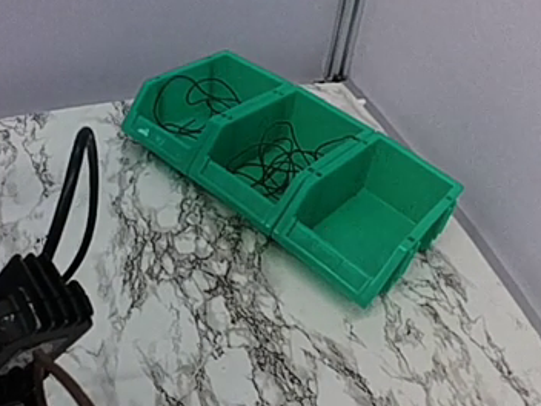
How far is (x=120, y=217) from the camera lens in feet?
1.811

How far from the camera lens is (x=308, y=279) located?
529 millimetres

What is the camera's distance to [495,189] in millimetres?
616

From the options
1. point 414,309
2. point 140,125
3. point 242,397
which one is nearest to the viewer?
point 242,397

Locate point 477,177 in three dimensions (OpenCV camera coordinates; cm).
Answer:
(26.4, -3.6, 64.4)

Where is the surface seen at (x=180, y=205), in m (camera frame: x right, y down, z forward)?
(-0.099, 0.002, 0.579)

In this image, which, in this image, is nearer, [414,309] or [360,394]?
[360,394]

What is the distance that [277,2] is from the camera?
79.4 cm

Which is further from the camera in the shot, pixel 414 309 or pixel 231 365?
pixel 414 309

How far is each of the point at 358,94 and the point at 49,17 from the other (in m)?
0.494

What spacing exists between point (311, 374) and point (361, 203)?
242mm

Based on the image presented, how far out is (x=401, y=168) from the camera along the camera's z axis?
593 millimetres

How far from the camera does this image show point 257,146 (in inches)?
25.37

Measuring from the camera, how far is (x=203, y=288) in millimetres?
499

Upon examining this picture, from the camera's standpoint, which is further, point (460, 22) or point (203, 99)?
point (203, 99)

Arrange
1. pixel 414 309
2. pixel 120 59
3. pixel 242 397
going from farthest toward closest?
pixel 120 59
pixel 414 309
pixel 242 397

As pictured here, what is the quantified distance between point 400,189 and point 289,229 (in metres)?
0.167

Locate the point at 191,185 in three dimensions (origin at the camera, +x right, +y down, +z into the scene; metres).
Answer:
(-0.091, -0.021, 0.607)

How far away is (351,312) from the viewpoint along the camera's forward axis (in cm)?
50.7

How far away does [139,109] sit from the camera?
61.8 cm

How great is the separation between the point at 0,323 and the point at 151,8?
686mm

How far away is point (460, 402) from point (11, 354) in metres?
0.430

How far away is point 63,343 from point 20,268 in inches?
1.37
